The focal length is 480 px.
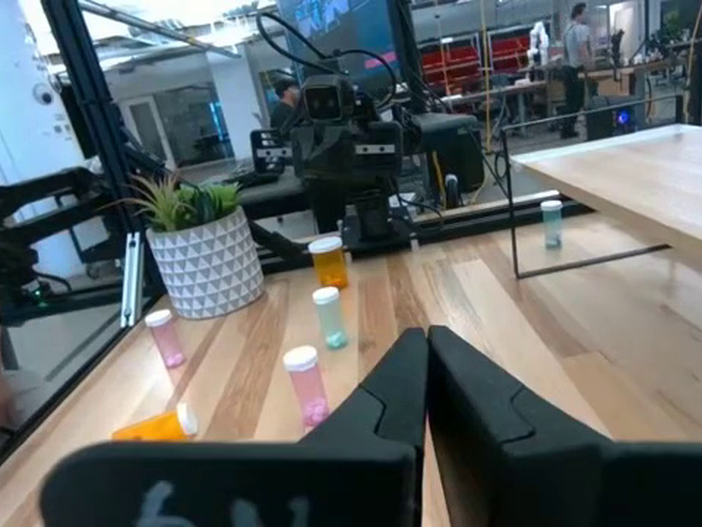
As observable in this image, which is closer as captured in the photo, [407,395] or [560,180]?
[407,395]

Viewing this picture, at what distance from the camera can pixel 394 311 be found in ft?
1.617

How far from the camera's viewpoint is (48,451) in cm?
38.6

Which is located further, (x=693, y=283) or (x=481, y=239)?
(x=481, y=239)

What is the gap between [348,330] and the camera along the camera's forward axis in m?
0.477

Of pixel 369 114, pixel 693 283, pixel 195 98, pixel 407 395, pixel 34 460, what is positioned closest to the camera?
pixel 407 395

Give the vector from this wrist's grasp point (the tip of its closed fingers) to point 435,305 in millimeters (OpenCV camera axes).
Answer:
(70, 24, 378)

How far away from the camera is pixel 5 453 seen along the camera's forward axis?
413mm

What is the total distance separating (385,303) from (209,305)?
0.228m

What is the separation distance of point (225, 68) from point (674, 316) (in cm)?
301.7

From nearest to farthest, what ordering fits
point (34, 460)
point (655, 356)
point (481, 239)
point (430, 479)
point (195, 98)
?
point (430, 479) < point (655, 356) < point (34, 460) < point (481, 239) < point (195, 98)

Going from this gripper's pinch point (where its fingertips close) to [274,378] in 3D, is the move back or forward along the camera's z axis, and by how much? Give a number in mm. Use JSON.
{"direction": "forward", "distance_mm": 313}

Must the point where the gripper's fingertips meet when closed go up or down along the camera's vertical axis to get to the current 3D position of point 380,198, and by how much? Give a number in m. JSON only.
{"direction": "up", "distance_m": 0.112}

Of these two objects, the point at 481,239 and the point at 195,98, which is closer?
the point at 481,239

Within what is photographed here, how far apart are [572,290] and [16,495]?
49.3cm

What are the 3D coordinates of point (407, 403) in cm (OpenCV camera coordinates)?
(0.8, 2.0, 6.8)

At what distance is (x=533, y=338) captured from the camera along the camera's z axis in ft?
1.309

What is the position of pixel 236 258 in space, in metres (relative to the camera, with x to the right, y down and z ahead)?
(-0.143, -0.006, 0.604)

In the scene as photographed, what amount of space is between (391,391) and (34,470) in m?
0.411

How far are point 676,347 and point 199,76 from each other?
3.121 metres

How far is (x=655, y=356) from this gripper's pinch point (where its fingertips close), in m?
0.326

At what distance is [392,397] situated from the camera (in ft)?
0.230

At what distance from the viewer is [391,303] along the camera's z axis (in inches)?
20.04

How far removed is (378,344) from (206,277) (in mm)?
258

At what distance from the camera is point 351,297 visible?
54.4cm

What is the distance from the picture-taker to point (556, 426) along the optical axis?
6.0 centimetres

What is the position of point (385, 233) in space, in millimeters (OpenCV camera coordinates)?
(51, -43, 688)
